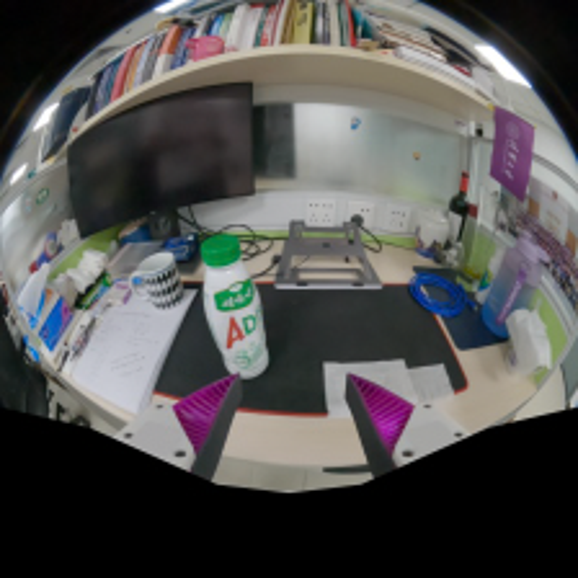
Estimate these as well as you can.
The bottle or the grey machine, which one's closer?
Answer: The bottle
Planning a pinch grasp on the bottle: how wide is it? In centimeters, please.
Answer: About 6.0 cm
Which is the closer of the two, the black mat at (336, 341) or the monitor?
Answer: The black mat
